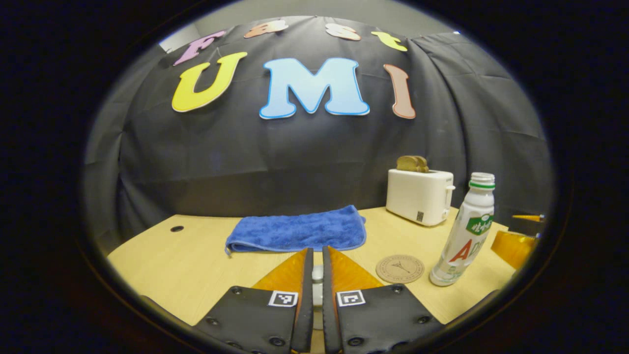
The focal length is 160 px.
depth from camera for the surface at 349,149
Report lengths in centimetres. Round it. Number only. 54
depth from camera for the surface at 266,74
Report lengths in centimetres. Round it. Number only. 49
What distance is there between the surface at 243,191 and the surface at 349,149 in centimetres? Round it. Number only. 43
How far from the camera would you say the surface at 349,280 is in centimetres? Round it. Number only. 8
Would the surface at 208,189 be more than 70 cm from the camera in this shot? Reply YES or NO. NO
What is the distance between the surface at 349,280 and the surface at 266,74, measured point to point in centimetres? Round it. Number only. 74
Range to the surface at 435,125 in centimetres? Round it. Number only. 50
